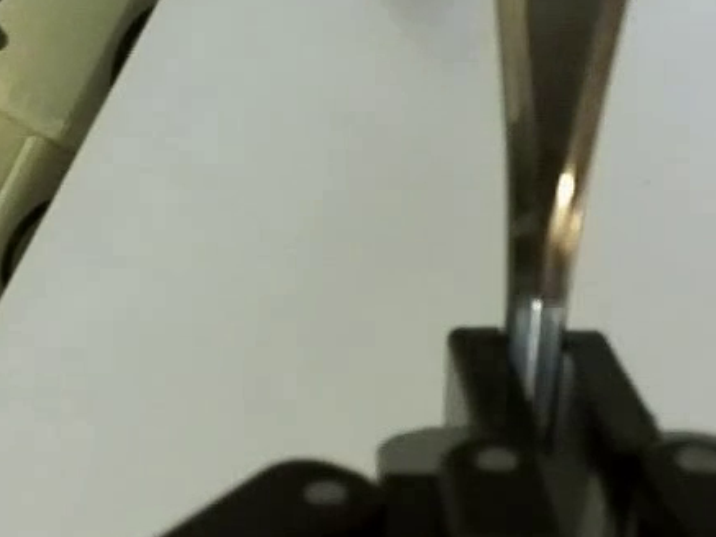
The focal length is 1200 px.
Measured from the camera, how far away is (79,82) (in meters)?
0.503

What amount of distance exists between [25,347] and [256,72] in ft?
0.468

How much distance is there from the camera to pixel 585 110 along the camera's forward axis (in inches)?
5.88

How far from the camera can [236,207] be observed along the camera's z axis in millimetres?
452

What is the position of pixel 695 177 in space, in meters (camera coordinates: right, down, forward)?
(0.109, -0.030, 0.396)

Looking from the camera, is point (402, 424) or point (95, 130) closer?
point (402, 424)

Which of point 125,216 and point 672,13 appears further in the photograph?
point 125,216

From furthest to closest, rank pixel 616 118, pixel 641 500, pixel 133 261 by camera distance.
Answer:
pixel 133 261 → pixel 616 118 → pixel 641 500

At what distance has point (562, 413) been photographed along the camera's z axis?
158mm

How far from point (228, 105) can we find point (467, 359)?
319 millimetres

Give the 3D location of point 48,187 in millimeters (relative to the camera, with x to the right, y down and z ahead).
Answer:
(-135, -35, 517)

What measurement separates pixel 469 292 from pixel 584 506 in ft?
0.888

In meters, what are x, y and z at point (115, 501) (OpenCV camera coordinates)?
(-0.091, 0.088, 0.446)

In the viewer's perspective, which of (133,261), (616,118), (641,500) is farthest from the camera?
(133,261)

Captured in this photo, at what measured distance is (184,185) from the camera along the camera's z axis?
1.517 feet

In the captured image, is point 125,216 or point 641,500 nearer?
point 641,500

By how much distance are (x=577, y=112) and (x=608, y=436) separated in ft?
0.130

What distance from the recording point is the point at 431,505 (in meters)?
0.127

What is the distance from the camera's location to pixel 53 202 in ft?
1.705

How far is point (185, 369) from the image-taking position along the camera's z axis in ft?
1.465

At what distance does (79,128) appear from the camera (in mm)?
514

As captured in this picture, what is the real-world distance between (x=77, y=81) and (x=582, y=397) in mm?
391

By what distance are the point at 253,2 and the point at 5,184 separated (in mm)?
131
